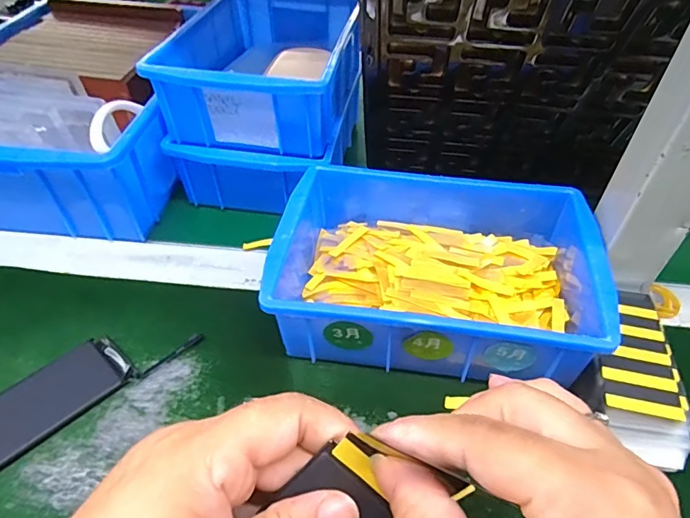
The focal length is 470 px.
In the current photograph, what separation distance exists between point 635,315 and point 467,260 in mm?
110

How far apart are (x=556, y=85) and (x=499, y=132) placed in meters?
0.07

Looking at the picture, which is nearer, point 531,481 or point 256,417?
point 531,481

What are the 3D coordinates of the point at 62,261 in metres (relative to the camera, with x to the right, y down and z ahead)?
(-0.209, 0.002, 0.367)

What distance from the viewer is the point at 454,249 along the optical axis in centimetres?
33.7

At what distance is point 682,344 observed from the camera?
1.015ft

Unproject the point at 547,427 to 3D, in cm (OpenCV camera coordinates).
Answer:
(6.2, 5.1, 13.8)

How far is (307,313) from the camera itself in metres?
0.26

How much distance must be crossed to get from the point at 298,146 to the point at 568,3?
0.20 metres

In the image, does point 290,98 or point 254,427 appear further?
point 290,98

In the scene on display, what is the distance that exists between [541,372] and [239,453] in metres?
0.19

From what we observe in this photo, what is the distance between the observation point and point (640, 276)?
11.47 inches

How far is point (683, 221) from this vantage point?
0.841 feet

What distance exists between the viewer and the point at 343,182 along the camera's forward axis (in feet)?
1.14

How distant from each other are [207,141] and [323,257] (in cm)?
12.9

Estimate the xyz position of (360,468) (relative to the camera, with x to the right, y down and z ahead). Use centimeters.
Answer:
(0.6, 7.2, 16.1)

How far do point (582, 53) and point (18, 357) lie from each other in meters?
0.39

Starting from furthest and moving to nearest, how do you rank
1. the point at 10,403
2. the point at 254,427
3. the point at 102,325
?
1. the point at 102,325
2. the point at 10,403
3. the point at 254,427

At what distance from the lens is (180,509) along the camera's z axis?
13.3cm

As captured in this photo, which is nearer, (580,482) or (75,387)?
(580,482)

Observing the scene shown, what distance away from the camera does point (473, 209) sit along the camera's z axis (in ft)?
1.13

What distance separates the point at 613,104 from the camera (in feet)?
1.01

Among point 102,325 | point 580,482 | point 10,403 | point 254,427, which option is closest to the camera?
point 580,482
